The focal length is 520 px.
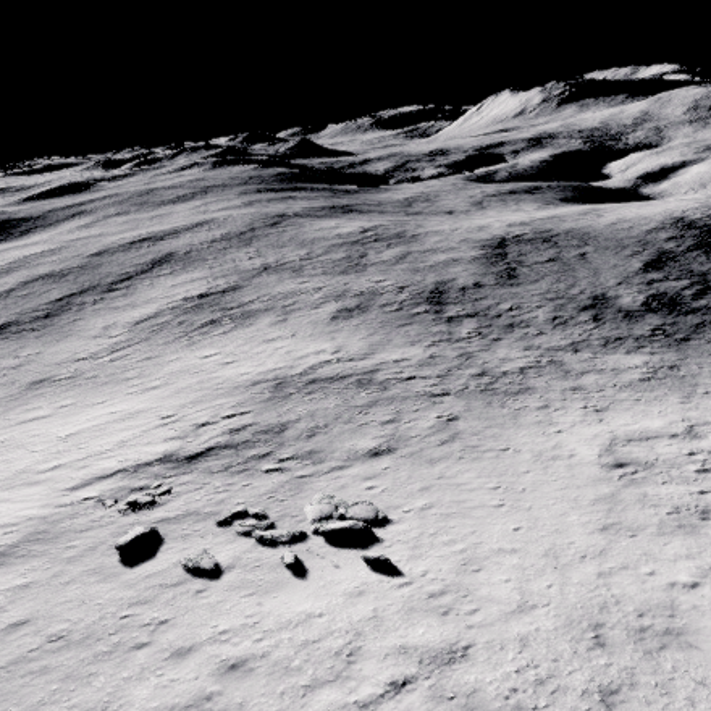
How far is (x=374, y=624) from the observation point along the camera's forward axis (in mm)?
10500

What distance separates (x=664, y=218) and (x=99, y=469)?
6238cm

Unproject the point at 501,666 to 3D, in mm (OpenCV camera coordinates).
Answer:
(2491, 5428, 9394)

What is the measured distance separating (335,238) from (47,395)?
140 ft

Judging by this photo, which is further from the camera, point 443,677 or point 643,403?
point 643,403

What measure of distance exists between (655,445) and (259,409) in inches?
630

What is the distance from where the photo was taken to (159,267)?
65565mm

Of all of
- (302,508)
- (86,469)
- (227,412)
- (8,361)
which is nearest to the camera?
(302,508)

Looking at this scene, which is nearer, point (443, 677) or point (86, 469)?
point (443, 677)

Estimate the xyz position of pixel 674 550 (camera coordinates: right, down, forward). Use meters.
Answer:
(7.50, 4.64, 13.31)

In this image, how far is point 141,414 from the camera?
25.4 meters

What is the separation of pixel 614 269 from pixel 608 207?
119 feet

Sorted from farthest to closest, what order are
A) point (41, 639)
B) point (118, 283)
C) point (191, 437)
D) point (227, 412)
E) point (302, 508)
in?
point (118, 283), point (227, 412), point (191, 437), point (302, 508), point (41, 639)

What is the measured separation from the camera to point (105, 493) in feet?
57.0

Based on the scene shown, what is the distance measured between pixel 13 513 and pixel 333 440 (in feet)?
38.4

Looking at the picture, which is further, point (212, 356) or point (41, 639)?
point (212, 356)

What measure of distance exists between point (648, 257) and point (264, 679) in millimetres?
50674

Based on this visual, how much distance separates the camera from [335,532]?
1387 centimetres

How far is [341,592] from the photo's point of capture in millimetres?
11600

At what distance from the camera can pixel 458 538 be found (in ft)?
45.5

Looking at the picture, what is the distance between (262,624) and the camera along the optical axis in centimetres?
1052

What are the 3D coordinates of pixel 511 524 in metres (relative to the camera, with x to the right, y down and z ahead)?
(4.14, 4.58, 14.63)

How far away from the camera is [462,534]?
14.1 metres
